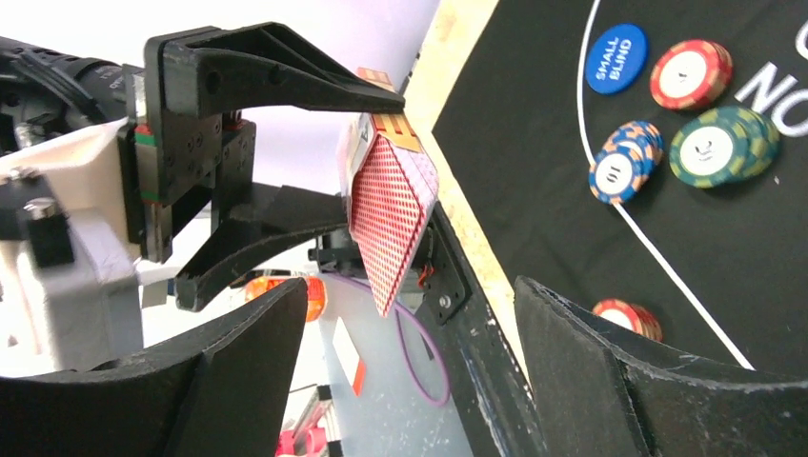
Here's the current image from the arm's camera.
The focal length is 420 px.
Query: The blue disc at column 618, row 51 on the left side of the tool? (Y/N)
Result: N
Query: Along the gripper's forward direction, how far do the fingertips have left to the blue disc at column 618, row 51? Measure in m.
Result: Estimated 0.219 m.
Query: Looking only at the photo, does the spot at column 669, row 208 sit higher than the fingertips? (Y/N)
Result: Y.
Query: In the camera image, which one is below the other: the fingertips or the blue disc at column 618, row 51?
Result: The fingertips appear below the blue disc at column 618, row 51 in the camera image.
